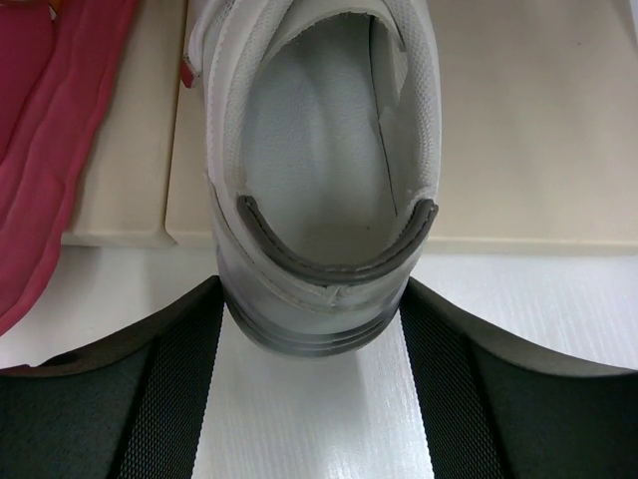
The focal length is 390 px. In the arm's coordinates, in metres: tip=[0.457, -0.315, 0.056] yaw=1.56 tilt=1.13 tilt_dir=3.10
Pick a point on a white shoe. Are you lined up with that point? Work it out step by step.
White shoe: pixel (322, 90)
Going straight down, the gripper lands at: (311, 289)
Offset right in the picture ≈ 0.005 m
Offset up in the picture ≈ 0.088 m
Picture right, in the arm's axes = (cos(yaw), sin(yaw)) = (cos(1.56), sin(1.56)) = (0.011, 1.000)
Picture up, in the arm's axes = (-sin(yaw), cos(yaw)) = (-1.000, 0.011)
Move = offset right × picture right + offset up × picture up = 0.005 × (0.011, 1.000) + 0.088 × (-1.000, 0.011) = (-0.088, 0.006) m
New position = tip + move = (0.457, -0.315) + (-0.088, 0.006) = (0.369, -0.309) m
Distance to move = √((-0.088)² + 0.006²) = 0.088 m
Lined up (within 0.02 m)? 0.088 ≥ 0.02, so no
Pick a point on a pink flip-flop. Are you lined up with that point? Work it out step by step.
Pink flip-flop: pixel (58, 119)
Going straight down, the gripper lands at: (311, 289)
Offset right in the picture ≈ -0.096 m
Offset up in the picture ≈ 0.061 m
Picture right, in the arm's axes = (cos(yaw), sin(yaw)) = (cos(1.56), sin(1.56)) = (0.011, 1.000)
Picture up, in the arm's axes = (-sin(yaw), cos(yaw)) = (-1.000, 0.011)
Move = offset right × picture right + offset up × picture up = -0.096 × (0.011, 1.000) + 0.061 × (-1.000, 0.011) = (-0.062, -0.095) m
New position = tip + move = (0.457, -0.315) + (-0.062, -0.095) = (0.395, -0.410) m
Distance to move = √((-0.062)² + (-0.095)²) = 0.113 m
Lined up (within 0.02 m)? 0.113 ≥ 0.02, so no
